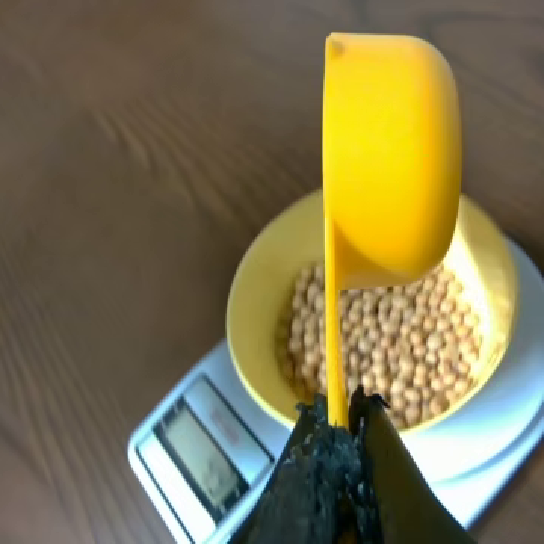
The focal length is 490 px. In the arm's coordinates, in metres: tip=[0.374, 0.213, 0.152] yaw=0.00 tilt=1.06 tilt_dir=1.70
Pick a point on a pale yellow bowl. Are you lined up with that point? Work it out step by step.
Pale yellow bowl: pixel (287, 247)
Spot straight below the gripper: below the picture
Gap right in the picture ≈ -0.040 m
Gap up in the picture ≈ 0.118 m
Picture right, in the arm's axes = (cos(yaw), sin(yaw)) = (cos(0.00), sin(0.00)) = (1.000, 0.000)
Picture up, in the arm's axes = (-sin(yaw), cos(yaw)) = (0.000, 1.000)
Move = gap right × picture right + gap up × picture up = -0.040 × (1.000, 0.000) + 0.118 × (0.000, 1.000) = (-0.040, 0.118) m
Target = tip + move = (0.374, 0.213) + (-0.040, 0.118) = (0.334, 0.331) m
Length of the move = √((-0.040)² + 0.118²) = 0.125 m
Lined up (within 0.02 m)? 0.125 ≥ 0.02, so no
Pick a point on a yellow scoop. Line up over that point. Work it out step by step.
Yellow scoop: pixel (390, 106)
Spot straight below the gripper: below the picture
Gap right in the picture ≈ 0.020 m
Gap up in the picture ≈ 0.060 m
Picture right, in the arm's axes = (cos(yaw), sin(yaw)) = (cos(0.00), sin(0.00)) = (1.000, 0.000)
Picture up, in the arm's axes = (-sin(yaw), cos(yaw)) = (0.000, 1.000)
Move = gap right × picture right + gap up × picture up = 0.020 × (1.000, 0.000) + 0.060 × (0.000, 1.000) = (0.020, 0.060) m
Target = tip + move = (0.374, 0.213) + (0.020, 0.060) = (0.394, 0.273) m
Length of the move = √(0.020² + 0.060²) = 0.063 m
Lined up before the move (within 0.02 m)? 0.063 ≥ 0.02, so no
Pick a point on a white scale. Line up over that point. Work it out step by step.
White scale: pixel (206, 445)
Spot straight below the gripper: below the picture
Gap right in the picture ≈ -0.096 m
Gap up in the picture ≈ 0.044 m
Picture right, in the arm's axes = (cos(yaw), sin(yaw)) = (cos(0.00), sin(0.00)) = (1.000, 0.000)
Picture up, in the arm's axes = (-sin(yaw), cos(yaw)) = (0.000, 1.000)
Move = gap right × picture right + gap up × picture up = -0.096 × (1.000, 0.000) + 0.044 × (0.000, 1.000) = (-0.096, 0.044) m
Target = tip + move = (0.374, 0.213) + (-0.096, 0.044) = (0.278, 0.257) m
Length of the move = √((-0.096)² + 0.044²) = 0.106 m
Lined up before the move (within 0.02 m)? 0.106 ≥ 0.02, so no
